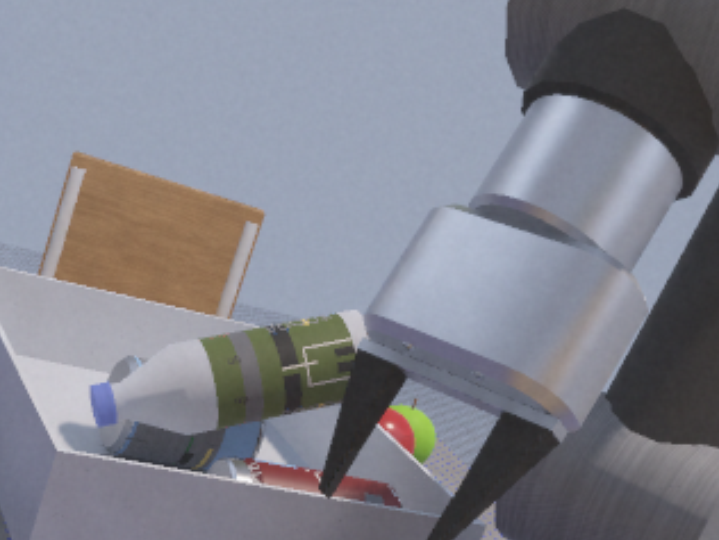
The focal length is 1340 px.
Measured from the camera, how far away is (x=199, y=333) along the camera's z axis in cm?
120.4

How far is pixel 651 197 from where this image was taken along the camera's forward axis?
0.54m

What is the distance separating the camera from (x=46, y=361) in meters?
1.15

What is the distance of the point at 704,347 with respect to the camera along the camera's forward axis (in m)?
0.77

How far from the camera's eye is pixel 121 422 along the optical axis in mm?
963

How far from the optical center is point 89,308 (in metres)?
1.16

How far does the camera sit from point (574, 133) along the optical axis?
53.4 centimetres

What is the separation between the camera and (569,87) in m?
0.55

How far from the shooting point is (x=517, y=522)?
2.568ft

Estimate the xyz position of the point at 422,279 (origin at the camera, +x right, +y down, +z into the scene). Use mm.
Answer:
(25, 4, 539)
